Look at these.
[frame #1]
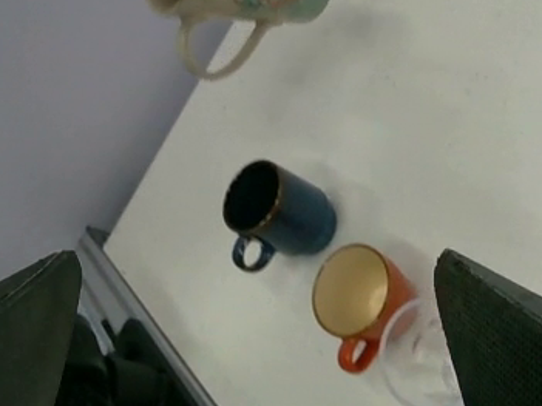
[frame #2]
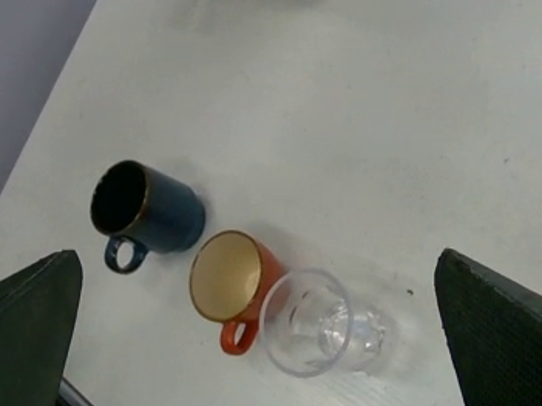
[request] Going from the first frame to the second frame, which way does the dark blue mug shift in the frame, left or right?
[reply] Left
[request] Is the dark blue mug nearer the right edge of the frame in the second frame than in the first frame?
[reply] No
